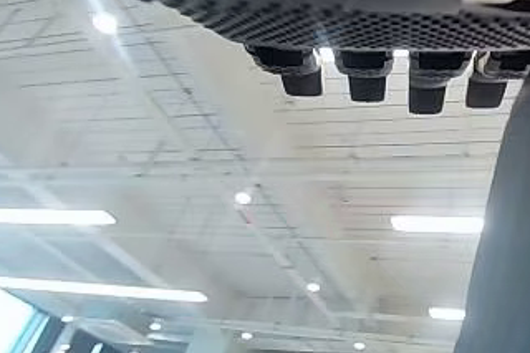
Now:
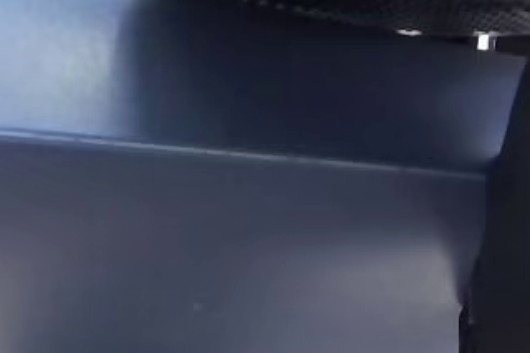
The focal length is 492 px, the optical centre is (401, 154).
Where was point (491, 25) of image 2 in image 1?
on the gripper
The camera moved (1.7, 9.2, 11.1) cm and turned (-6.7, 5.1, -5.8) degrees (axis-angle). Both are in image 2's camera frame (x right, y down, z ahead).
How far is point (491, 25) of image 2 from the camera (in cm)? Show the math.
Match in image 1: it moves with the camera, so can't triangulate
Estimated depth ≈ 6.3 cm
